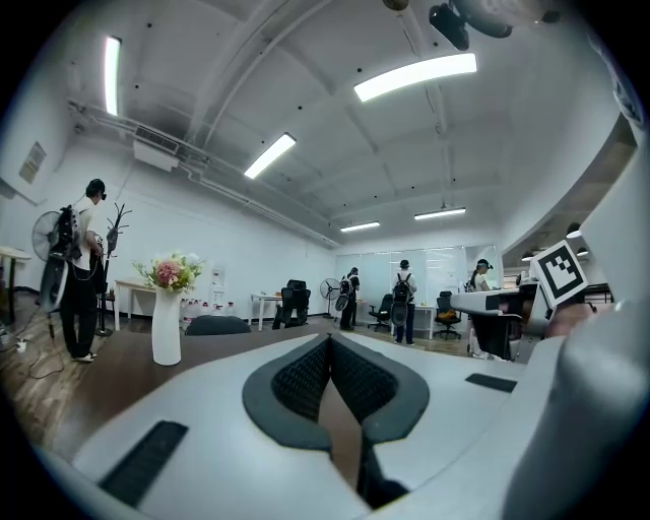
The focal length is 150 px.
### So how much further back is point <393, 254> than point <458, 270>, then?
A) 0.44 m
B) 1.18 m
C) 0.72 m
D) 0.27 m
B)

### depth from camera for point <379, 121>
A) 4.02 m
B) 8.24 m
C) 1.96 m
C)

### So how far away from us is point <310, 139> in this picture?
A) 1.26 m
B) 2.40 m
B)

### If you stretched a string from point <310, 139> straight to point <458, 270>, how long would it be?
A) 4.75 m
B) 7.23 m
A)

### Depth reading at point <243, 284>?
A) 3.15 m
B) 1.47 m
A)

### Point <436, 203> — depth?
A) 6.08 m
B) 9.92 m
C) 3.73 m
D) 2.29 m
C)

### Next, the distance between point <436, 203> and point <379, 121>.
A) 2.97 m
B) 5.67 m
A)

### How far off is point <393, 254> from point <243, 284>?
A) 7.93 m
B) 4.27 m
B)

